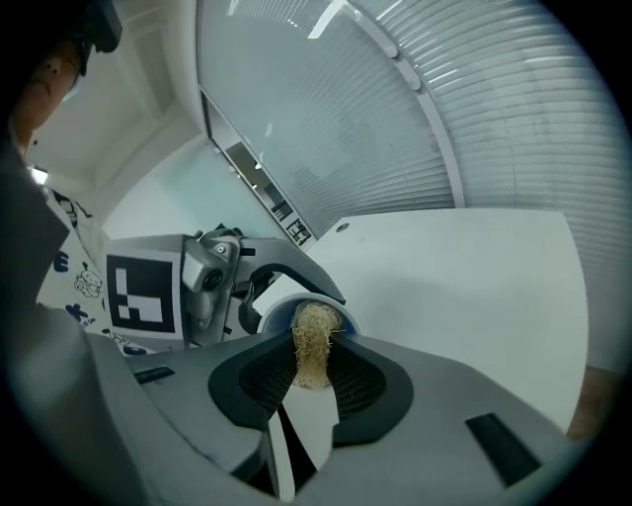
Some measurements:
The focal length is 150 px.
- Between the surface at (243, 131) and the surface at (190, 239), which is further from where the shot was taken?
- The surface at (243, 131).
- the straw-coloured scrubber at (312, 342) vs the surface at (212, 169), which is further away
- The surface at (212, 169).
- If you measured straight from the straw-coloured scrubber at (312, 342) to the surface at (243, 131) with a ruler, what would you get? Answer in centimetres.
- 127.3 centimeters.
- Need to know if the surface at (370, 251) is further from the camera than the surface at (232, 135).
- No.
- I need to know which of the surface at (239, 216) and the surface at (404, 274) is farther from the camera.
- The surface at (239, 216).
